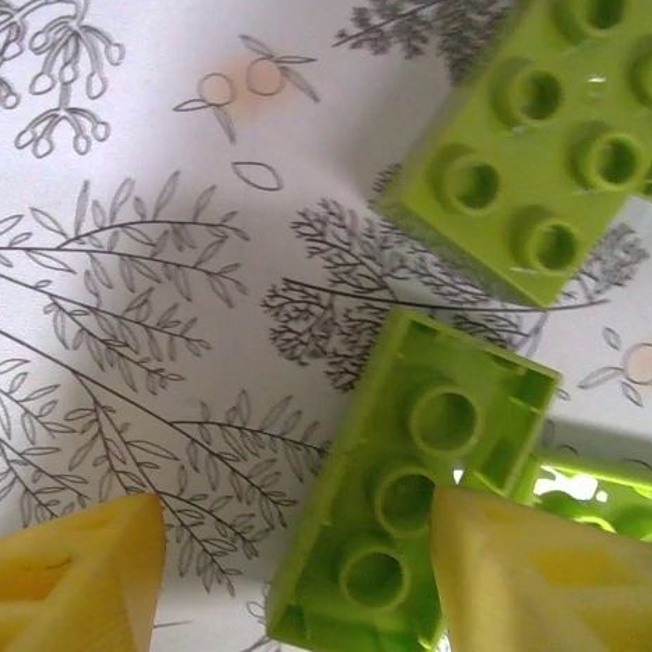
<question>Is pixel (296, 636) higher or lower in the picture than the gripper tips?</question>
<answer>Lower.</answer>
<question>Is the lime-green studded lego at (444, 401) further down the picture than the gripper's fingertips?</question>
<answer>No.</answer>
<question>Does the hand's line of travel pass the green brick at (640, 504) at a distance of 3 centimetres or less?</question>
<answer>No.</answer>
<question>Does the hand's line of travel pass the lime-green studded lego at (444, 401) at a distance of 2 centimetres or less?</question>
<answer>No.</answer>
